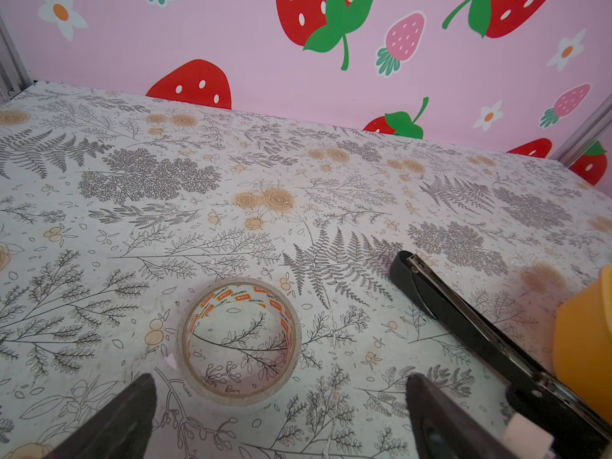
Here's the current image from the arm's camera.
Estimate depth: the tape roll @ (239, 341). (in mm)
Approximately 199 mm.

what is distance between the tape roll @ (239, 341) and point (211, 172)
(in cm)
It comes to 22.1 cm.

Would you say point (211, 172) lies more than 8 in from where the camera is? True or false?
True.

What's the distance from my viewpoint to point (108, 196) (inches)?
Maybe 10.5 in.

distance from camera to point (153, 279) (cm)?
I'd say 21.6 cm.

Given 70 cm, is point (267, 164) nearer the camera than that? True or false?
True.

